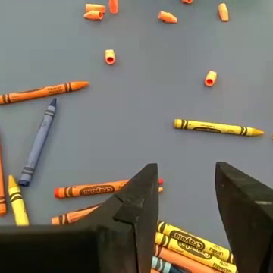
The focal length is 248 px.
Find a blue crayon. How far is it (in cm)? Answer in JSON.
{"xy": [38, 143], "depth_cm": 22.4}
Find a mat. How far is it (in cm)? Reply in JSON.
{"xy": [216, 155], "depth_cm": 23.8}
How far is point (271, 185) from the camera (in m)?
0.228
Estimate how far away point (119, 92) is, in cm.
26.6
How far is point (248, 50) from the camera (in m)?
0.315
